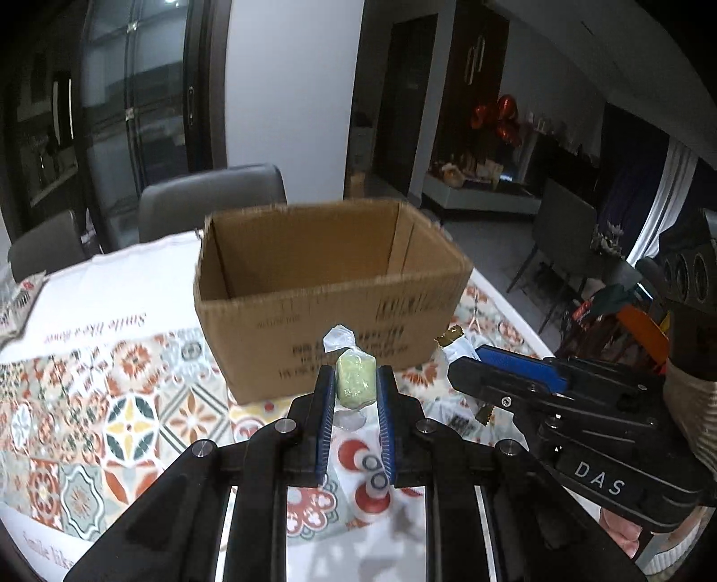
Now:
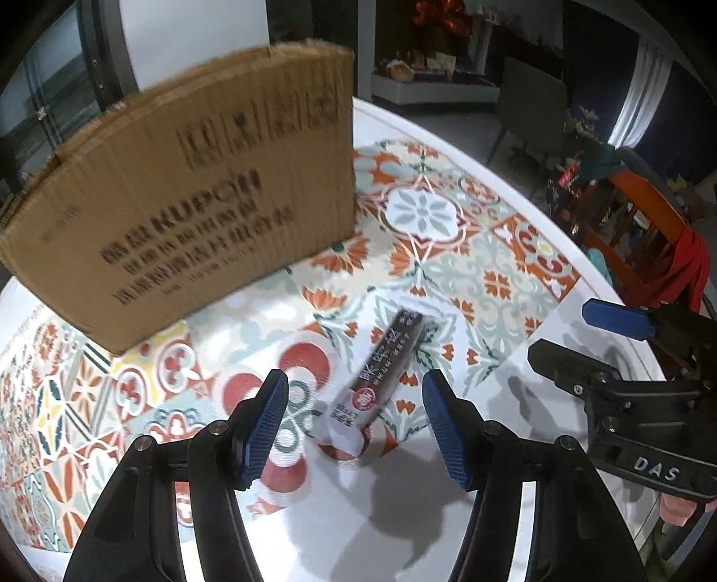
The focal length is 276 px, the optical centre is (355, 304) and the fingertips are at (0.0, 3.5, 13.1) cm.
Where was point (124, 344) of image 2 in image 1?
[250, 399]
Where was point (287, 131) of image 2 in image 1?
[428, 309]
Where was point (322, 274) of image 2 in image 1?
[408, 384]
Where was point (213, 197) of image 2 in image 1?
[376, 335]
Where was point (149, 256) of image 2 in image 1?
[321, 356]
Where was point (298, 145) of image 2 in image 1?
[429, 316]
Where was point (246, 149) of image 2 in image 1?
[406, 315]
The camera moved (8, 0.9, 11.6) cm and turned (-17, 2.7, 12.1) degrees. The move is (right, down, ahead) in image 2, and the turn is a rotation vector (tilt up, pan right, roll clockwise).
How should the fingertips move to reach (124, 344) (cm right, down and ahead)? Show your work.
Same point in image 1: (250, 399)
Lens distortion: too large to triangulate
Depth ≈ 16.1 cm
Right of the camera ≈ -18.4 cm
Down from the camera ≈ 3.2 cm
Offset = (right, down, depth) − fingertips = (-18.4, 3.2, 16.1) − (0.0, 3.5, 13.1) = (-18.4, -0.3, 3.0) cm
Between the fingers? no
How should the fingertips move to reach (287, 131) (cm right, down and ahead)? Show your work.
Same point in image 1: (428, 309)
Lens distortion: too large to triangulate
Depth ≈ 11.7 cm
Right of the camera ≈ -3.4 cm
Down from the camera ≈ -8.8 cm
Offset = (right, down, depth) − fingertips = (-3.4, -8.8, 11.7) − (0.0, 3.5, 13.1) = (-3.4, -12.3, -1.4) cm
Between the fingers? no
